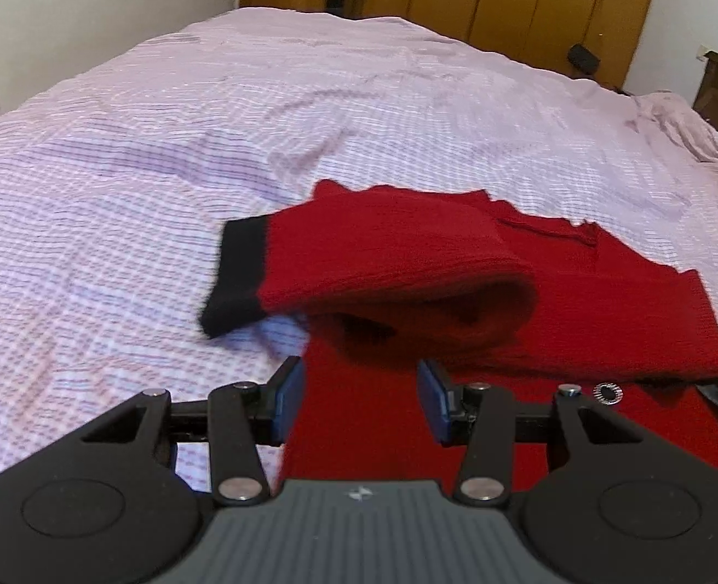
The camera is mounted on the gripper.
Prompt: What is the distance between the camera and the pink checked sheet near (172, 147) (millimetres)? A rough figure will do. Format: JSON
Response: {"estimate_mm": 361}

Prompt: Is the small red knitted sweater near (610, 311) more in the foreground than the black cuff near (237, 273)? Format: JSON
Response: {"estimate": false}

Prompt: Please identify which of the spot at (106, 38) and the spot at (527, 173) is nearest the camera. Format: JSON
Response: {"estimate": "spot at (527, 173)"}

